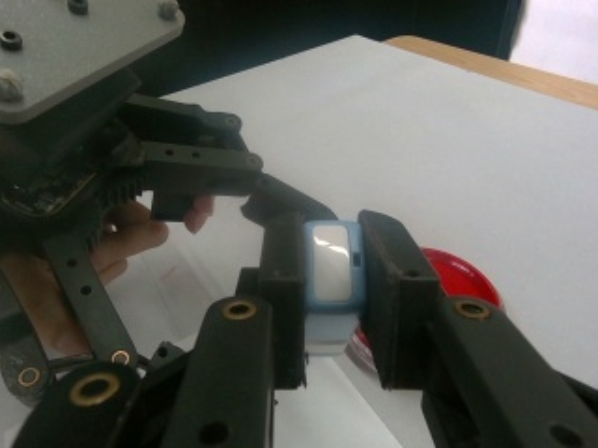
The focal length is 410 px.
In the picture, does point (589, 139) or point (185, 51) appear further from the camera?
point (185, 51)

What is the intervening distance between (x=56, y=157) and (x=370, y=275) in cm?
9.0

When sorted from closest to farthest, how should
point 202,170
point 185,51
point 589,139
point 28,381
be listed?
1. point 28,381
2. point 202,170
3. point 589,139
4. point 185,51

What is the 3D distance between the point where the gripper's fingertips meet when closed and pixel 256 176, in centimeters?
6.3

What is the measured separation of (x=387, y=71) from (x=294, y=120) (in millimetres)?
145

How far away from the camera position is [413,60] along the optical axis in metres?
0.486

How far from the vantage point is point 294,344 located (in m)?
0.076

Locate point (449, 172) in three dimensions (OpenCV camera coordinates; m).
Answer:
(0.115, -0.039, 0.310)

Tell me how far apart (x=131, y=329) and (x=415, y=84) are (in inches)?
14.39

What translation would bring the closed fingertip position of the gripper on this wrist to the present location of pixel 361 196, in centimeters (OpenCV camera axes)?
(3.8, -2.6, 18.6)

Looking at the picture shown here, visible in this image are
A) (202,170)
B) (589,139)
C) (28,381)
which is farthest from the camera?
(589,139)

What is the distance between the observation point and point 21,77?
8.5 cm

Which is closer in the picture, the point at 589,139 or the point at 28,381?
the point at 28,381

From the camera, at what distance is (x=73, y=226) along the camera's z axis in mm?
129

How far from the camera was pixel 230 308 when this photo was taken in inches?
2.77

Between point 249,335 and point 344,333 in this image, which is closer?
point 249,335

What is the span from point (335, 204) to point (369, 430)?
0.521 feet

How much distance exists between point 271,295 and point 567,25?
1.800m

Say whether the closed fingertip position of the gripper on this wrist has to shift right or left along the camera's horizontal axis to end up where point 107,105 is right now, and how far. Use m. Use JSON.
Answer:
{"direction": "left", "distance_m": 0.062}

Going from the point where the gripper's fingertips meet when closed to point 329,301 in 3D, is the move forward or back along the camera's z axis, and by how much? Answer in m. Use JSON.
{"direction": "back", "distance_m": 0.028}

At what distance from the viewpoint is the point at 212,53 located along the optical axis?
110.3 centimetres

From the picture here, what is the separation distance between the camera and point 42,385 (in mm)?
105

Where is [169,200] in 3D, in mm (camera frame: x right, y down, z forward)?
(-56, -10, 174)

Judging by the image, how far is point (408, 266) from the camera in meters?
0.075

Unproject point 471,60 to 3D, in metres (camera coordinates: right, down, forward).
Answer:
(0.222, -0.210, 0.522)

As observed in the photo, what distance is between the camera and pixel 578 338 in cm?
19.7

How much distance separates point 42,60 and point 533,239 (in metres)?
0.262
